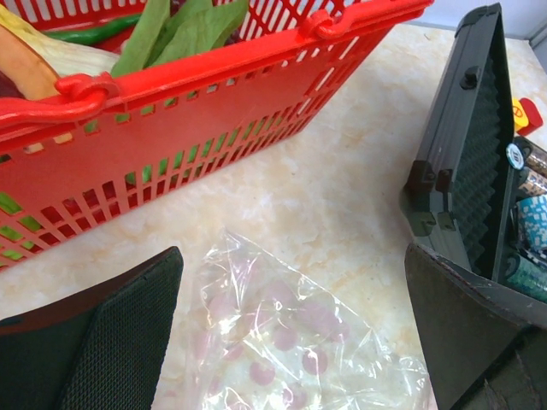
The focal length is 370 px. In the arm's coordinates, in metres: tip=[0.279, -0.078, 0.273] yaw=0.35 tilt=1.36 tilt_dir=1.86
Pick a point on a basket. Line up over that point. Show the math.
Basket: pixel (160, 124)
Where the gripper would land: (217, 339)
Error right in the picture: about -0.072 m
Error up in the picture: about 0.110 m
Picture right, in the arm's axes = (cos(yaw), sin(yaw)) = (cos(0.35), sin(0.35)) = (0.939, 0.343)
Picture up, in the arm's axes = (-sin(yaw), cos(yaw)) = (-0.343, 0.939)
Move = error right * picture right + error up * picture up = -0.072 * (0.939, 0.343) + 0.110 * (-0.343, 0.939) = (-0.105, 0.079) m
Goal = tip + move = (0.279, -0.078) + (-0.105, 0.079) = (0.174, 0.001) m
Distance to move = sqrt((-0.105)^2 + 0.079^2) = 0.131 m
Already lined up (within 0.02 m)? 0.131 >= 0.02, so no
